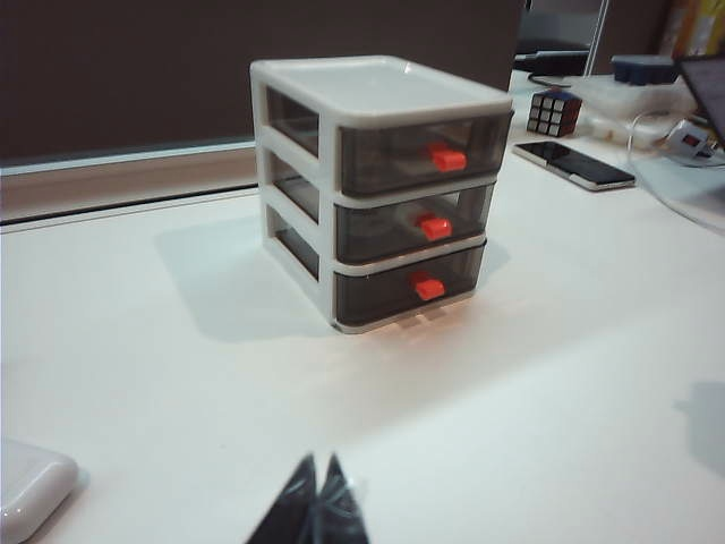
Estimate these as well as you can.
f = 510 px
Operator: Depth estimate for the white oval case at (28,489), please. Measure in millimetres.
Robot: I'd say 230mm.
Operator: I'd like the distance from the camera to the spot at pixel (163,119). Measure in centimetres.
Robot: 62.9cm.
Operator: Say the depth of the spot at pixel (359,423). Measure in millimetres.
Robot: That's 300mm.
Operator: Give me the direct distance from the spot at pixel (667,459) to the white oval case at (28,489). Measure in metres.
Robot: It's about 0.325m.
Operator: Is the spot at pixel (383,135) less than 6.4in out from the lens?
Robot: no
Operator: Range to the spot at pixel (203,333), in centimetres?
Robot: I'd estimate 36.4cm.
